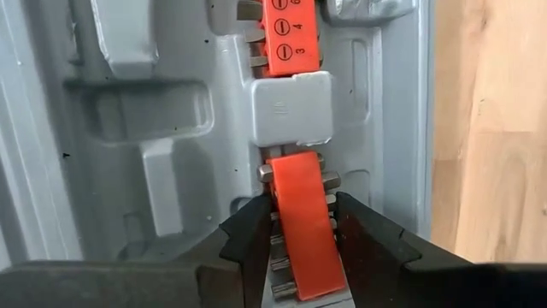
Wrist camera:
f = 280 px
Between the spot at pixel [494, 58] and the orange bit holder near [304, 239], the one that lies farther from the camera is the spot at pixel [494, 58].
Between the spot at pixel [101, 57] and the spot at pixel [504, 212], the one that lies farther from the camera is the spot at pixel [504, 212].
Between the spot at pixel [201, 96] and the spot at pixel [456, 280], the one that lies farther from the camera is the spot at pixel [201, 96].
